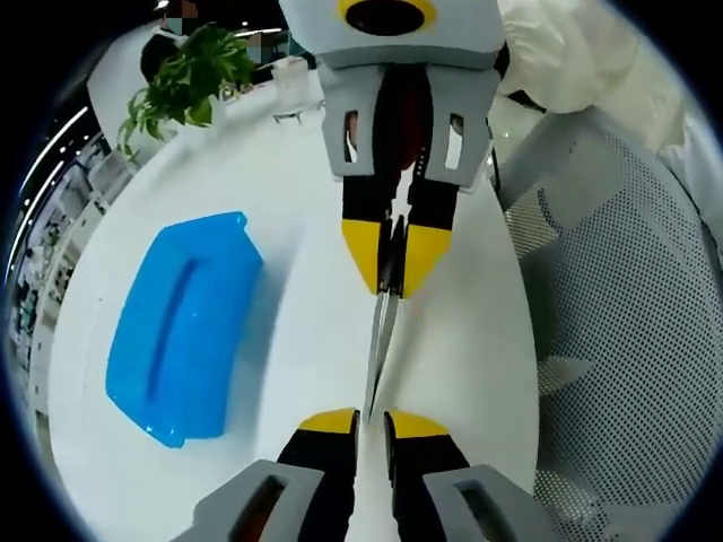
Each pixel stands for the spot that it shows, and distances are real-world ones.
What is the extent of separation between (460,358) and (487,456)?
0.071m

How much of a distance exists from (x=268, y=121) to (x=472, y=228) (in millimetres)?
508

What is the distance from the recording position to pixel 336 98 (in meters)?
0.083

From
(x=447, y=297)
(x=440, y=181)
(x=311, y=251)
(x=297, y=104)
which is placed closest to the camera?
(x=440, y=181)

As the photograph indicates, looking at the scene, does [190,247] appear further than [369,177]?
Yes

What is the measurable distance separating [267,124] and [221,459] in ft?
1.866

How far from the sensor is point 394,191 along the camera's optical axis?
0.120 meters

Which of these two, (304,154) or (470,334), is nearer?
(470,334)

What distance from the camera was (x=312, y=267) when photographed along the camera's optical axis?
0.188 meters

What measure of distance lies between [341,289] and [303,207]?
0.110 metres

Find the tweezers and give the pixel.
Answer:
[383,328]

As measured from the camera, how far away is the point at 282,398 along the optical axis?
0.140 m

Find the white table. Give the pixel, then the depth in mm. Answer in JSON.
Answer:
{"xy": [318, 226], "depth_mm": 210}

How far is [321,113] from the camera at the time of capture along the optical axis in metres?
0.379

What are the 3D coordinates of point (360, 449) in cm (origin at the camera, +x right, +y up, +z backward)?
(-0.9, -9.5, -12.3)

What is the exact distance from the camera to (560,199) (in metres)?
0.184

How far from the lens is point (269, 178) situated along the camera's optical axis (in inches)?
10.28

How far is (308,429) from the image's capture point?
0.079m

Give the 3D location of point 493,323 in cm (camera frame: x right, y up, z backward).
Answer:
(8.5, -2.2, -15.8)
